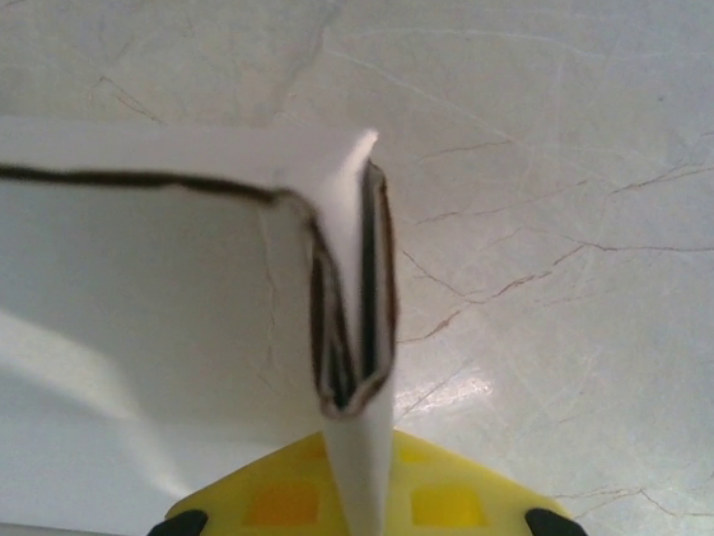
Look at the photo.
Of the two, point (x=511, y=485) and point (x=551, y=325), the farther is point (x=551, y=325).
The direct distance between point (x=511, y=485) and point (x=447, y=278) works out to 77 millimetres.
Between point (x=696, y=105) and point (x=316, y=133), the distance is 101 millimetres.
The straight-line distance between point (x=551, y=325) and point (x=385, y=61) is 87 millimetres.
